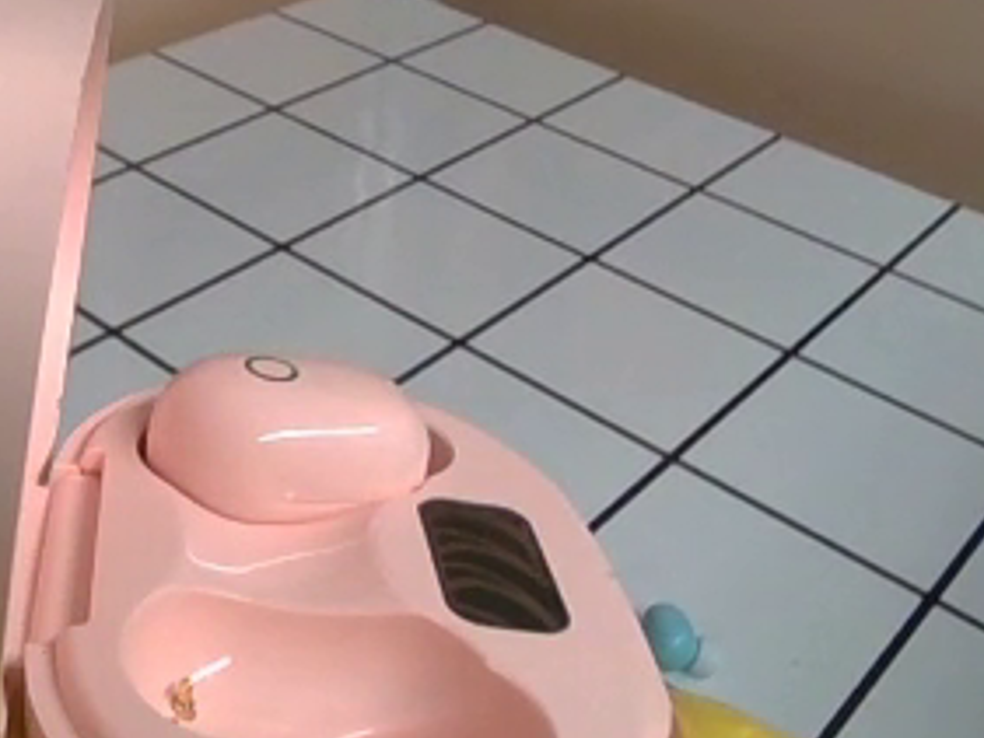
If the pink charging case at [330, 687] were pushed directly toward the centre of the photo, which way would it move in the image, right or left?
Right.
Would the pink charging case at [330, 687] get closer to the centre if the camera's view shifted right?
No.
